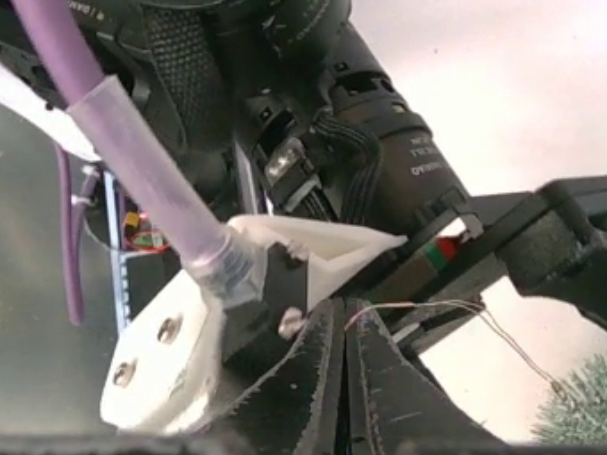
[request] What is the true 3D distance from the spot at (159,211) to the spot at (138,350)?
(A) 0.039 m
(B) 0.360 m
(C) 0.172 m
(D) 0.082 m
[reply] (A)
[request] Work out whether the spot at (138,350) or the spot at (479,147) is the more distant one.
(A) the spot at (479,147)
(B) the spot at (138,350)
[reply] (A)
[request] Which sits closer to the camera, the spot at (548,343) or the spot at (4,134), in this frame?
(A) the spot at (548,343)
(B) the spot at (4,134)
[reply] (A)
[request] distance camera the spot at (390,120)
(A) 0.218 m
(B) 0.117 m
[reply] (A)
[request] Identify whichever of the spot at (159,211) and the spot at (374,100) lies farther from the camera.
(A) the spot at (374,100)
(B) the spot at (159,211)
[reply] (A)
